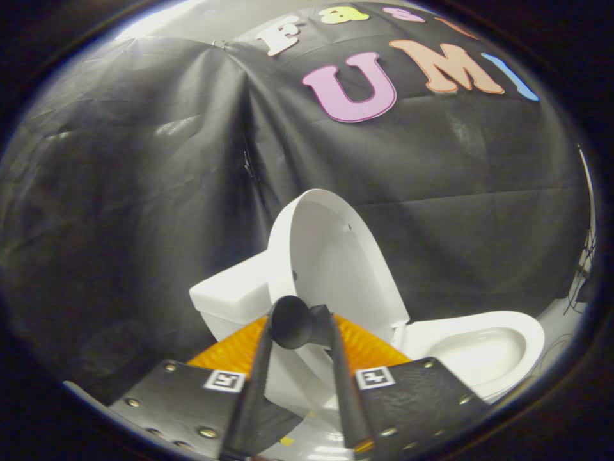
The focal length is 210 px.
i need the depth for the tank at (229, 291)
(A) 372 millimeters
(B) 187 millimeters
B
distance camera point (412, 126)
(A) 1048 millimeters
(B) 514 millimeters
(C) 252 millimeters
B
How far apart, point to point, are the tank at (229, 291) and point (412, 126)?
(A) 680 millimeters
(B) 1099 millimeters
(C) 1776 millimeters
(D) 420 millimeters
A
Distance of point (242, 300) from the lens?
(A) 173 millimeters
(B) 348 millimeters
A
